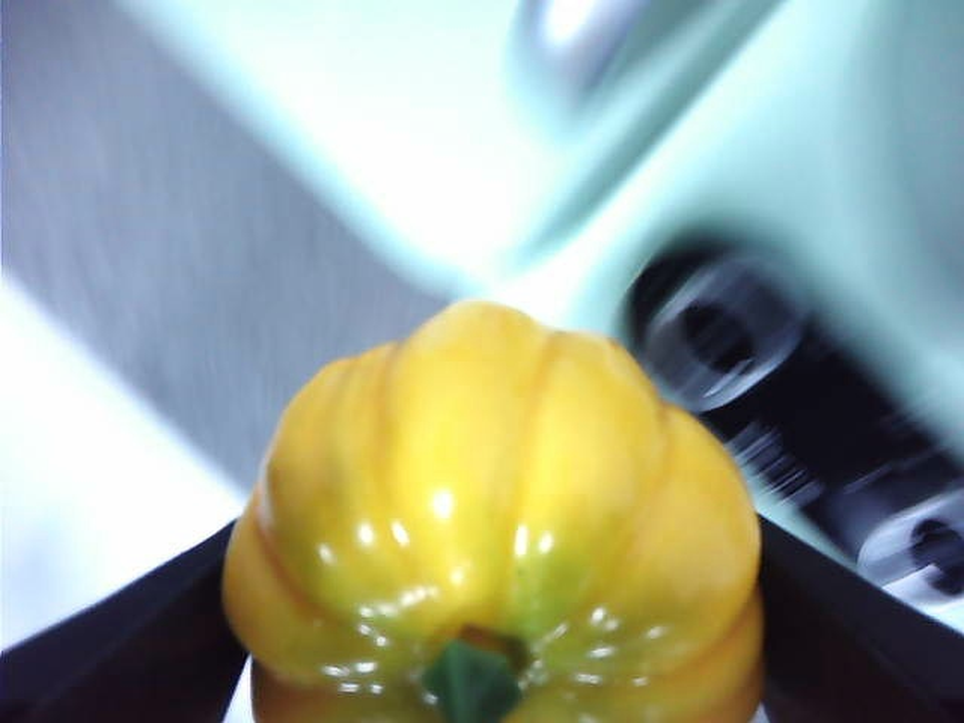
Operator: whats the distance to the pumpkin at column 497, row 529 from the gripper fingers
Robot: Roughly 4.8 cm.
